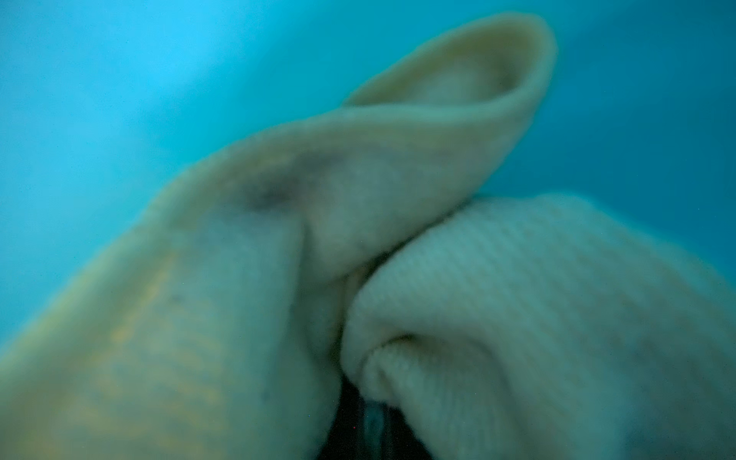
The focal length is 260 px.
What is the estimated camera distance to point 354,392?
86 millimetres

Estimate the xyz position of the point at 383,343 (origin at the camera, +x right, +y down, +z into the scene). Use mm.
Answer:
(4, 34, 81)

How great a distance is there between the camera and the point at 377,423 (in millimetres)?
73

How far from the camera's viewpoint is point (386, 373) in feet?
0.25

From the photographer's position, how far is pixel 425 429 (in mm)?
67

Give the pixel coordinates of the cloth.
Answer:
(278, 259)

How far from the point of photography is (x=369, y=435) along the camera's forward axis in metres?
0.07

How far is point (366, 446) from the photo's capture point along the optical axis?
0.221ft

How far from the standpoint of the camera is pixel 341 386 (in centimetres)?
8.6

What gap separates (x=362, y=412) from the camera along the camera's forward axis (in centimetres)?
7.5
